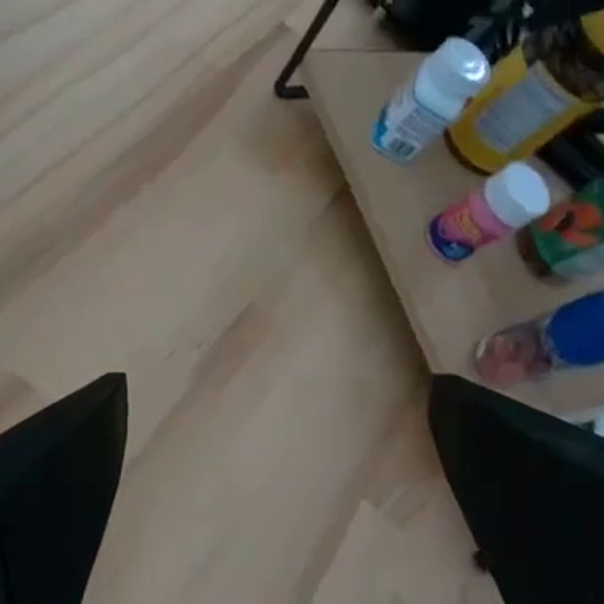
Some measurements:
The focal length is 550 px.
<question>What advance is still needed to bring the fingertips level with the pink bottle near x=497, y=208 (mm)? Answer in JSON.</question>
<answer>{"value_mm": 253}</answer>
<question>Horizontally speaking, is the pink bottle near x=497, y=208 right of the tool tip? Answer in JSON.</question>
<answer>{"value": true}</answer>
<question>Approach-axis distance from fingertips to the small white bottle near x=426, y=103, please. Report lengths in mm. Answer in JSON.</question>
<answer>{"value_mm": 302}</answer>
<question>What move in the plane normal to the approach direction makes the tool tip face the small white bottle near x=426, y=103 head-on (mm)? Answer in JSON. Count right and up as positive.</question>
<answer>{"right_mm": 121, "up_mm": 60}</answer>
